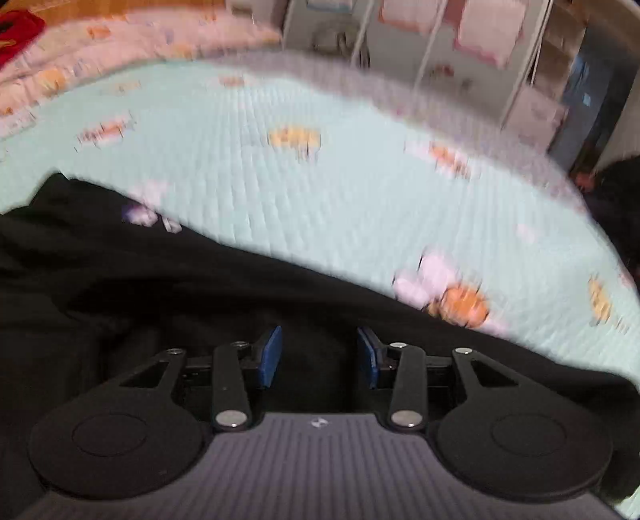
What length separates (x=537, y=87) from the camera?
5.172 ft

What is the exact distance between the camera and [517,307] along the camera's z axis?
0.903 feet

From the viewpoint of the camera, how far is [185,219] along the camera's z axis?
267 mm

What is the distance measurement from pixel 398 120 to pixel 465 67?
6.058 feet

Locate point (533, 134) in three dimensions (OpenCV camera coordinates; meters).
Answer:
(1.699, -0.999, 1.761)

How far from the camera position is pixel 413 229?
333 mm

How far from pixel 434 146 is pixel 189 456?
2.199 ft

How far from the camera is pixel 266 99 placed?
1.875 ft

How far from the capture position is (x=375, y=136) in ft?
1.744

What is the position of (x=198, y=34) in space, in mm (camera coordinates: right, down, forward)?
(-562, -1049, 1004)

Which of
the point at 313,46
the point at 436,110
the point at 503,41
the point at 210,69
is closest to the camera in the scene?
the point at 210,69

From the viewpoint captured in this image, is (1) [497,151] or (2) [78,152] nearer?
(2) [78,152]

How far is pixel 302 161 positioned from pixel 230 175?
0.348 ft

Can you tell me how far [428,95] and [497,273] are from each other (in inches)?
47.17

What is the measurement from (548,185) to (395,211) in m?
0.738

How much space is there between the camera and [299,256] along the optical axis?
0.868 ft

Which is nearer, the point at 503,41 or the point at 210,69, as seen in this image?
the point at 210,69

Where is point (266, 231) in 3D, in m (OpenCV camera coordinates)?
(-0.050, -0.027, 0.278)

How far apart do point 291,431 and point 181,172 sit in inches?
13.40

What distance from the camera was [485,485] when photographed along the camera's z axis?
0.111 ft

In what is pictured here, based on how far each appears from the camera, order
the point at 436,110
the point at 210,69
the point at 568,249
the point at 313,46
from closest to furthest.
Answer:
the point at 568,249, the point at 210,69, the point at 436,110, the point at 313,46

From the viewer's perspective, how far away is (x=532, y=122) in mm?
1719

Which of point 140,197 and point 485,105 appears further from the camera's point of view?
point 485,105
